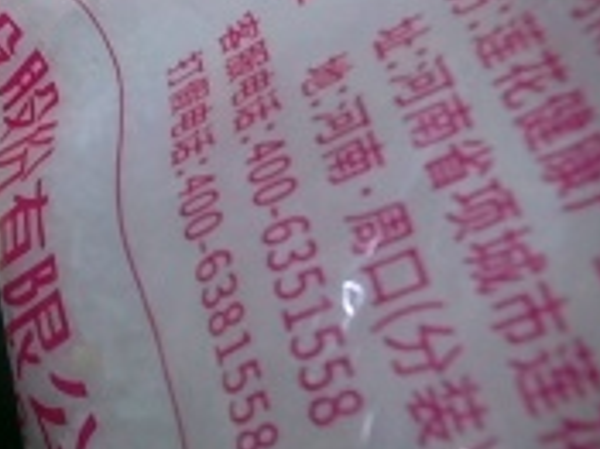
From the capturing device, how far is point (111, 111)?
0.251 ft

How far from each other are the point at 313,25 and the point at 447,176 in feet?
0.068

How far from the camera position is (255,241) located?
0.216ft

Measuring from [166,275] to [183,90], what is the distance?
0.020 metres

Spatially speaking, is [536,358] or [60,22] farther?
[60,22]

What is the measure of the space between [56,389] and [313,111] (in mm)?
36

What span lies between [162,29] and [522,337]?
0.047 meters

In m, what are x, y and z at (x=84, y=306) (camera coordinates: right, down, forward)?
(-0.021, 0.008, 0.070)

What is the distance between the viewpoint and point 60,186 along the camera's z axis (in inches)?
2.96

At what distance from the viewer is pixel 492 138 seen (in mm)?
61

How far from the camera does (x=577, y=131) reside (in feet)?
0.191

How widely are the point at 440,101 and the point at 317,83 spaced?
0.012m

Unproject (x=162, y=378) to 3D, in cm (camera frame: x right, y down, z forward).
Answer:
(-1.2, 1.4, 6.5)

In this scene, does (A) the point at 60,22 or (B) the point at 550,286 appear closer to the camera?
(B) the point at 550,286

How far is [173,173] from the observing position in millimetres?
72

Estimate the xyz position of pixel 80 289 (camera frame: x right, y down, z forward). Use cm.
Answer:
(-2.2, 0.6, 7.1)

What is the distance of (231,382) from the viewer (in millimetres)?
62

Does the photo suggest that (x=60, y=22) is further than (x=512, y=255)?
Yes

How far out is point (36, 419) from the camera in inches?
2.77

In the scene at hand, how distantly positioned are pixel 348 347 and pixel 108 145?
1.32 inches

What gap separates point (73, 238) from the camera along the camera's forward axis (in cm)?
7.3
